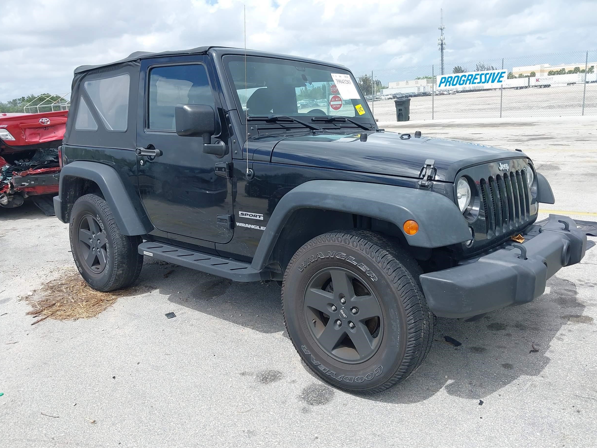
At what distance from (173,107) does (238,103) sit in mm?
679

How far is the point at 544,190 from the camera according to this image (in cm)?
362

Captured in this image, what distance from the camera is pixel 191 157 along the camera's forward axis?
3.59 m

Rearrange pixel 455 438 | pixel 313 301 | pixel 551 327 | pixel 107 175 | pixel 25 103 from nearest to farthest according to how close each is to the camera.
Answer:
pixel 455 438
pixel 313 301
pixel 551 327
pixel 107 175
pixel 25 103

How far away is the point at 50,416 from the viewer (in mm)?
2798

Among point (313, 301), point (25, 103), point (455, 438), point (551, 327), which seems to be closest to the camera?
point (455, 438)

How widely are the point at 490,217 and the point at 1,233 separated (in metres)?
6.88

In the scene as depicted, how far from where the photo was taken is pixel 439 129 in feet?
59.3

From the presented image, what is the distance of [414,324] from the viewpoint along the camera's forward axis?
254cm

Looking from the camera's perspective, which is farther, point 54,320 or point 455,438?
point 54,320

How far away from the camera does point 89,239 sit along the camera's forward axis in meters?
4.57

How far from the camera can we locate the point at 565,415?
100 inches

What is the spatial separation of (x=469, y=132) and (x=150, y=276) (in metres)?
13.7

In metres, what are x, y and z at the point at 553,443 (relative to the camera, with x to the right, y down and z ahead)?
(1.19, 1.02, 2.36)

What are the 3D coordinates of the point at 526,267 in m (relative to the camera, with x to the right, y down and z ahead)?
(1.16, 0.22, 2.59)

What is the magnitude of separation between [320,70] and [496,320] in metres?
2.39

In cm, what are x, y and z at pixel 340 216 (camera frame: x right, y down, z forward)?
(25, -5, 310)

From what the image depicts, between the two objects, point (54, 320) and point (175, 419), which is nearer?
point (175, 419)

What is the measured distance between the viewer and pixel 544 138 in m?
13.8

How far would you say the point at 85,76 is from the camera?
473cm

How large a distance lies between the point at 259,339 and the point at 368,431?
1.25 metres

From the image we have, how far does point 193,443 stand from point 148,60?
2.85 meters

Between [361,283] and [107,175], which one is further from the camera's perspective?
[107,175]
